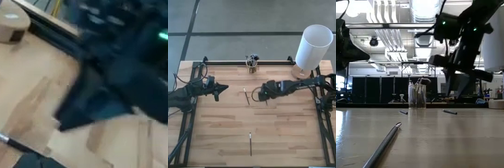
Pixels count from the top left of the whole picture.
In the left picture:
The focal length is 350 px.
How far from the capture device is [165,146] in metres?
0.583

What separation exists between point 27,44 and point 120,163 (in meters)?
0.288

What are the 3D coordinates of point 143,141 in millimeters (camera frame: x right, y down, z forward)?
(87, 87, 558)

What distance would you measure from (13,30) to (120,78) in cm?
32.8

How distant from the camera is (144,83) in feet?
0.996

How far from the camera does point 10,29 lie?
58.7cm

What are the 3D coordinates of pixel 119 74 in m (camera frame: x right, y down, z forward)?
(0.028, -0.007, 0.315)

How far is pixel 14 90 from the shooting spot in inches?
19.09

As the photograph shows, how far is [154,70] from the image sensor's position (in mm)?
305

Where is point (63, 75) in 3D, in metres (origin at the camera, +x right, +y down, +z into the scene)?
(-0.036, -0.014, 0.609)

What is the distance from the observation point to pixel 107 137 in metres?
0.514

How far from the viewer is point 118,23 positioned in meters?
0.327

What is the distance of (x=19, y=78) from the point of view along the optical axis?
0.518 m

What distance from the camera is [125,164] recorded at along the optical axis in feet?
1.571
